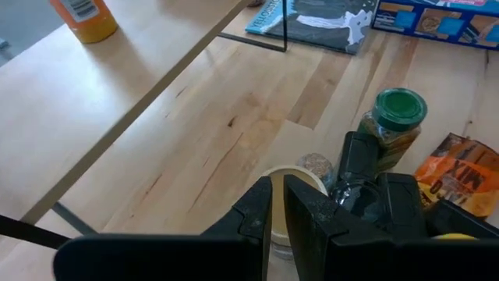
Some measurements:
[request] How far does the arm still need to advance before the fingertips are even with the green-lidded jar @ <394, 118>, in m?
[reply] 0.124m
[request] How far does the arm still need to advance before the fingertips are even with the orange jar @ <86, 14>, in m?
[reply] 0.189m
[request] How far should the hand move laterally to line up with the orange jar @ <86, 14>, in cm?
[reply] left: 18.1cm
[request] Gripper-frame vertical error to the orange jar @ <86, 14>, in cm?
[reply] up: 9.2cm
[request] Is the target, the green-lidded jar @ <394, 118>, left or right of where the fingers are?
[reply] right
